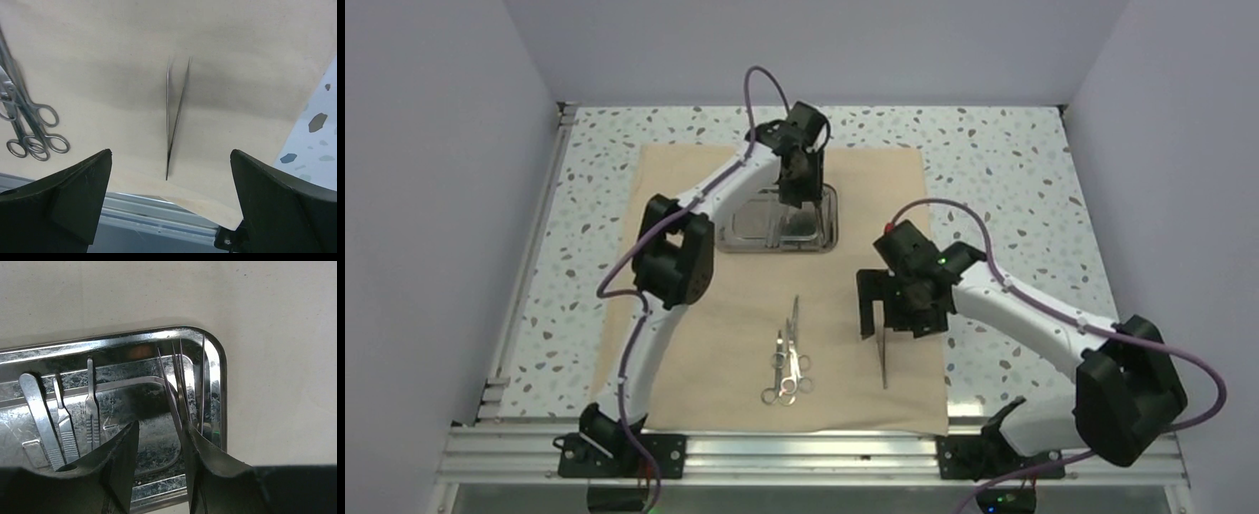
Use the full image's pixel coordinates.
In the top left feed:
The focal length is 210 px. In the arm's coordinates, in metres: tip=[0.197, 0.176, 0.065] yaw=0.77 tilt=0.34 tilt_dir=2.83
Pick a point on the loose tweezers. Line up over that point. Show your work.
Loose tweezers: at (178, 116)
Where the gripper would land: (181, 117)
Error right in the picture ≈ -0.003 m
Error up in the picture ≈ 0.001 m
Picture right, in the arm's axes = (cos(yaw), sin(yaw)) = (cos(0.77), sin(0.77)) = (0.718, 0.696)
Picture up, in the arm's axes = (-sin(yaw), cos(yaw)) = (-0.696, 0.718)
Move = error right × picture right + error up × picture up = -0.003 × (0.718, 0.696) + 0.001 × (-0.696, 0.718) = (-0.003, -0.001) m
New position = tip + move = (0.197, 0.176) + (-0.003, -0.001) = (0.194, 0.175) m
Length of the move = √((-0.003)² + (-0.001)²) = 0.003 m
Already lined up (within 0.02 m)? 0.003 < 0.02, so yes
